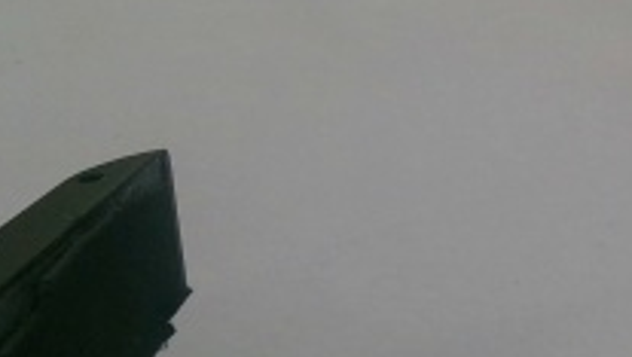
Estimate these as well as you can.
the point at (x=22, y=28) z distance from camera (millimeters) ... 306
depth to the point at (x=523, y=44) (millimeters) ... 295
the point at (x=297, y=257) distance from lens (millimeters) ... 188
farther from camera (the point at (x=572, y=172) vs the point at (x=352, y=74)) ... point at (x=352, y=74)
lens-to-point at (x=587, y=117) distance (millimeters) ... 245
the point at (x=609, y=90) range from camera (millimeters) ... 262
